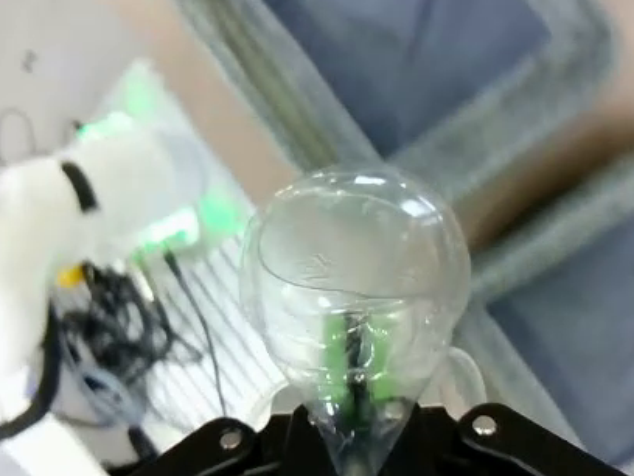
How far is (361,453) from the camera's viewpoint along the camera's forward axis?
0.099 m

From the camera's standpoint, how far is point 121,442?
2.915 feet

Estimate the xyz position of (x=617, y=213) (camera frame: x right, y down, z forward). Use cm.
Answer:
(21.7, -1.5, 37.2)

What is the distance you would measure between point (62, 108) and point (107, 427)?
4.040 feet

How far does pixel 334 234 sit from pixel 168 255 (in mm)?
609

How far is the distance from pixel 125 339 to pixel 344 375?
768mm

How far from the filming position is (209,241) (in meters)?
0.695

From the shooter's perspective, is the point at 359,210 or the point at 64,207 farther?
the point at 64,207

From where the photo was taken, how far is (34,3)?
1.687m

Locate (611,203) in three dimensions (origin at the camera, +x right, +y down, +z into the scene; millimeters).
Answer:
(210, -23, 369)

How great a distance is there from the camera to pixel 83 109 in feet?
5.549

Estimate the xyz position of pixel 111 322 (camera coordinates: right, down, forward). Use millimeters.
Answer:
(-307, 129, 807)

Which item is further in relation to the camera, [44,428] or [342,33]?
[44,428]

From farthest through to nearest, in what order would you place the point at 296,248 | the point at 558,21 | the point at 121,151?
1. the point at 121,151
2. the point at 558,21
3. the point at 296,248

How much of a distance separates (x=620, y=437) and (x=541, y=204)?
22.2cm

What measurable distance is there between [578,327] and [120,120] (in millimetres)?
569

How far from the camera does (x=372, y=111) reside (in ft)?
1.401

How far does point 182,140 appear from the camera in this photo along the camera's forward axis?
66.6cm

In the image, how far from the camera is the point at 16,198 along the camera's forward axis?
0.464 meters

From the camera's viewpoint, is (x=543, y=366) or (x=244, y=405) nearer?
(x=543, y=366)

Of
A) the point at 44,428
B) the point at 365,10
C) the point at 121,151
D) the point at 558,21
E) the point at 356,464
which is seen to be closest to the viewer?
the point at 356,464

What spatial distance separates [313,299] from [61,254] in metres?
0.454

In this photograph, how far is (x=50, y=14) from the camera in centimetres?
166.6
